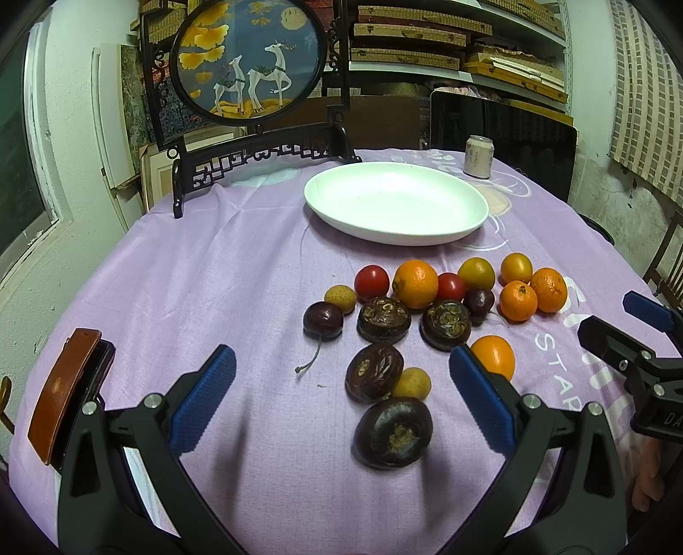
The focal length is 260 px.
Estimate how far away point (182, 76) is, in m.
0.303
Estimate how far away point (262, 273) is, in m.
0.259
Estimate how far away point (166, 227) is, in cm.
37.0
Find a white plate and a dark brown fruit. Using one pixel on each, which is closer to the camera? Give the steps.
White plate: at (389, 203), depth ≈ 37.2 cm
Dark brown fruit: at (385, 320), depth ≈ 18.7 cm
Comparison: 18.7 < 37.2
Closer to the camera: dark brown fruit
